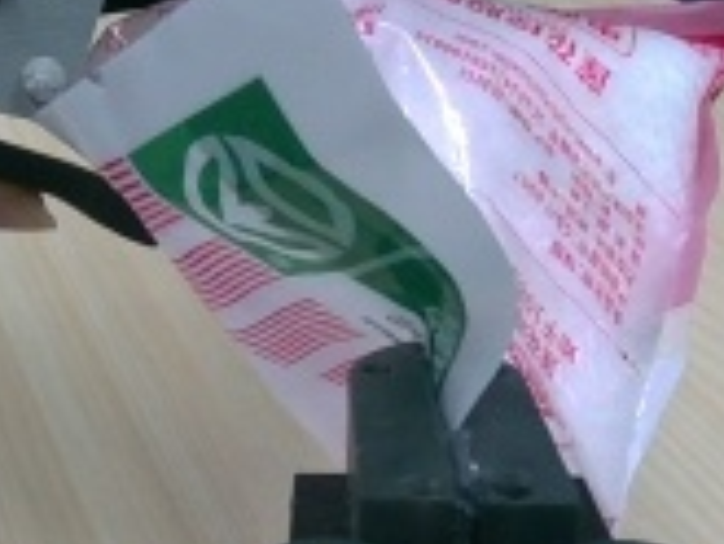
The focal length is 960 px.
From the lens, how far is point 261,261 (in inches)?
4.51

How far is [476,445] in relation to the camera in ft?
0.296

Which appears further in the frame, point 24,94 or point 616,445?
point 616,445

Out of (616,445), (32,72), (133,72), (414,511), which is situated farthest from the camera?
(616,445)

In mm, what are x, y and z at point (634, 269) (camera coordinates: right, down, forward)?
(45, 0, 160)

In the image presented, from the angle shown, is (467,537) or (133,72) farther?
(133,72)

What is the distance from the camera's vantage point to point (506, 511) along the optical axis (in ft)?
0.256

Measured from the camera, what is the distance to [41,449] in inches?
12.43

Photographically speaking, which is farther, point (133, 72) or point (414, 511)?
point (133, 72)

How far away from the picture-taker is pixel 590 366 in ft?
0.500

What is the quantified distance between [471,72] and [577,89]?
1.9 centimetres

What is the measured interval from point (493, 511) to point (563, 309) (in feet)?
0.265

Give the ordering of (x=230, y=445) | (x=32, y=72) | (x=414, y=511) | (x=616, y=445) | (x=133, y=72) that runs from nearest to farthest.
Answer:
(x=414, y=511)
(x=133, y=72)
(x=32, y=72)
(x=616, y=445)
(x=230, y=445)

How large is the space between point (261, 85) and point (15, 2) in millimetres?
46

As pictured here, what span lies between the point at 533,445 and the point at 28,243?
1.146 feet

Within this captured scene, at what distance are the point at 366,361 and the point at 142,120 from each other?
1.57 inches

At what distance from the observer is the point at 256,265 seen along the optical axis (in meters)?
0.116

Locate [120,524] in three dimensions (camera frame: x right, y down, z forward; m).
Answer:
(-0.076, 0.080, 0.294)

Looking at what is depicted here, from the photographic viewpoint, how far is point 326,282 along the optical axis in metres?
0.114

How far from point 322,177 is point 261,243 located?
17 millimetres

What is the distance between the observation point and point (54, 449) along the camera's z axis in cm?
31.6

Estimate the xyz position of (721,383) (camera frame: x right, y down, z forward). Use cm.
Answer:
(13.9, 4.4, 36.8)

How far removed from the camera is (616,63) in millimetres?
172
